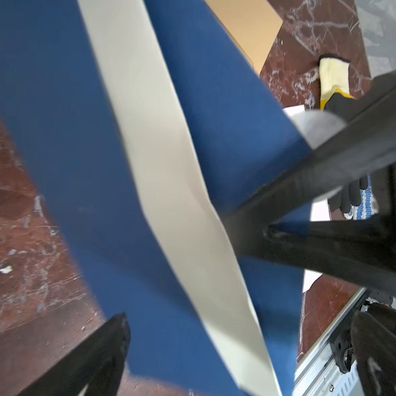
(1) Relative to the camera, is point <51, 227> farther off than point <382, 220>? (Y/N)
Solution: Y
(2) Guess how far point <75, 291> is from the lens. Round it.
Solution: I'd estimate 22 cm.
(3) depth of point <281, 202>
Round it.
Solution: Maybe 7 cm.
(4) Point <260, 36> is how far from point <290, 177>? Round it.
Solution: Around 32 cm.
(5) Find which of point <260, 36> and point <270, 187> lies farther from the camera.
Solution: It's point <260, 36>.
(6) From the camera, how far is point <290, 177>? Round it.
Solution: Point <290, 177> sits about 7 cm away.
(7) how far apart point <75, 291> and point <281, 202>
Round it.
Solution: Just about 21 cm.
